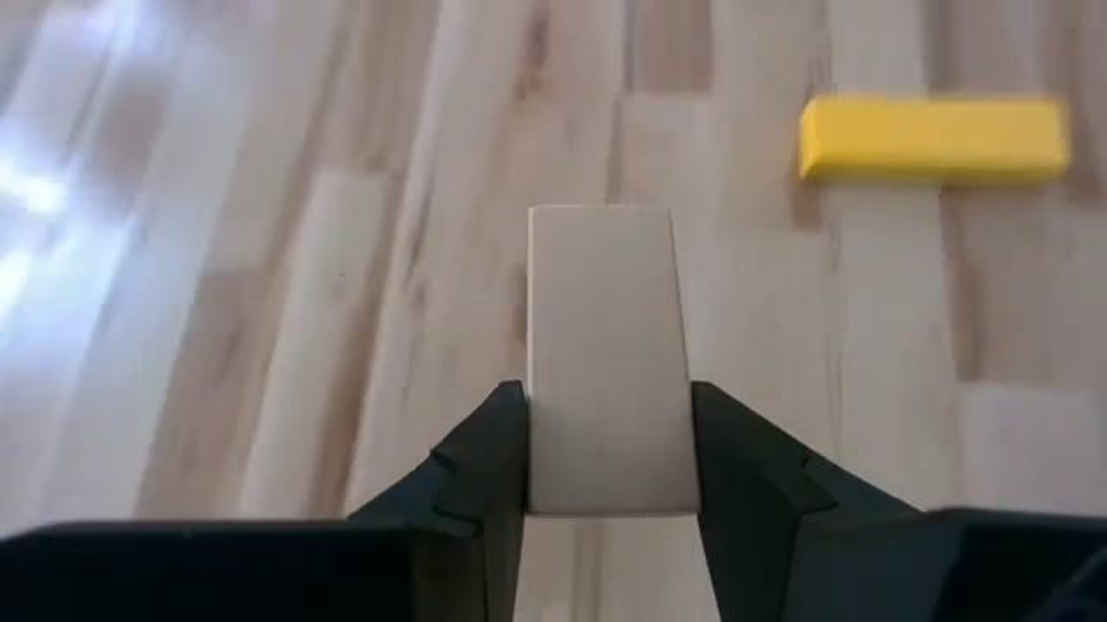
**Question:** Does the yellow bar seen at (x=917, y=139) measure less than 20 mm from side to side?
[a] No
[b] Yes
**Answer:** a

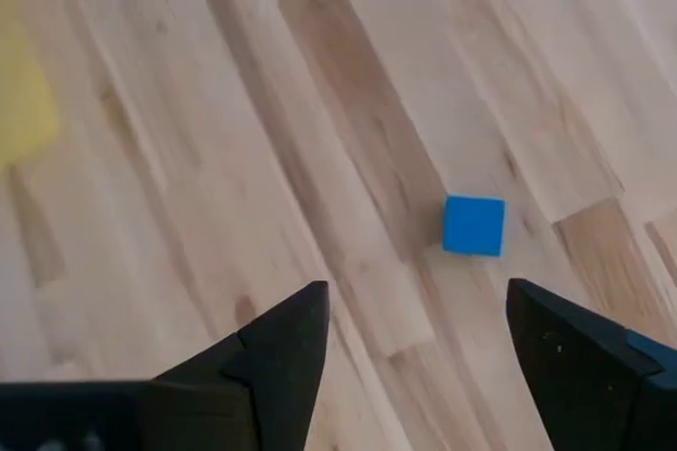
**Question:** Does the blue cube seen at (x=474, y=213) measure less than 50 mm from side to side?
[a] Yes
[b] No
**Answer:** a

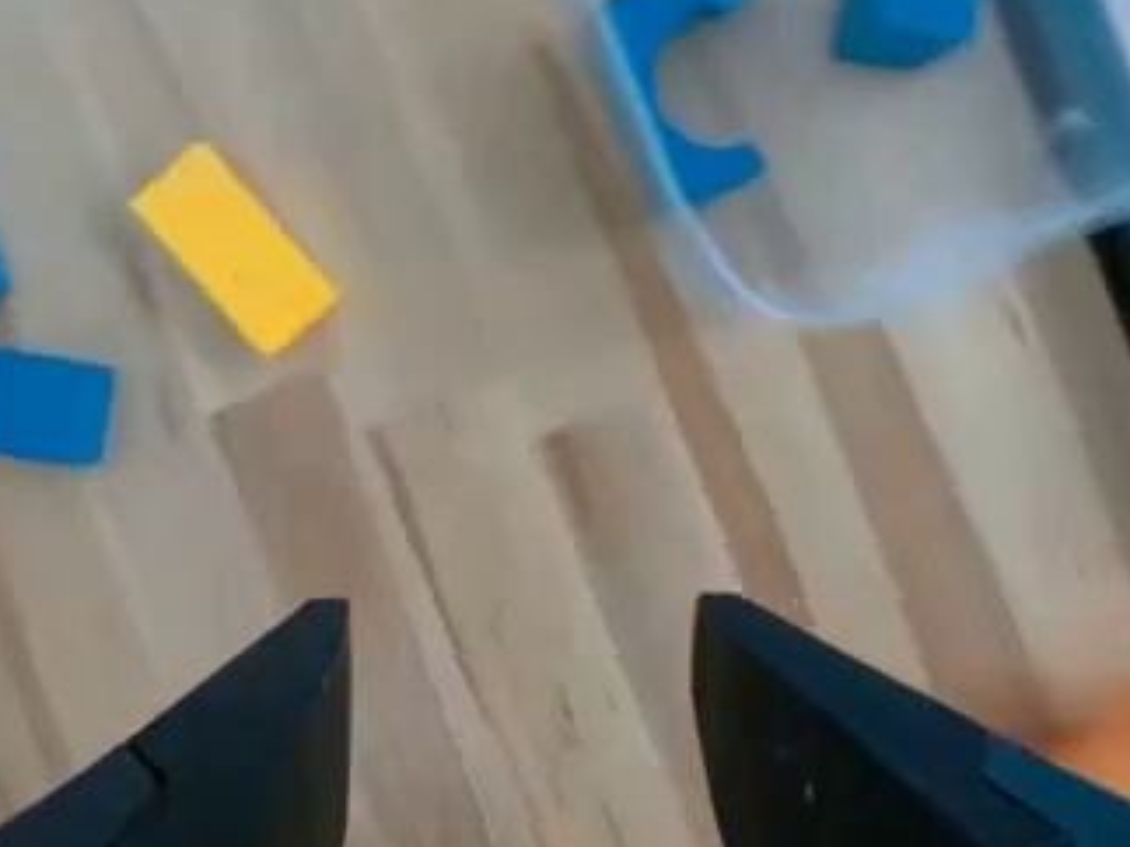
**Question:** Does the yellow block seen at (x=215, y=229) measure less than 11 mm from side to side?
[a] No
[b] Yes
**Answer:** a

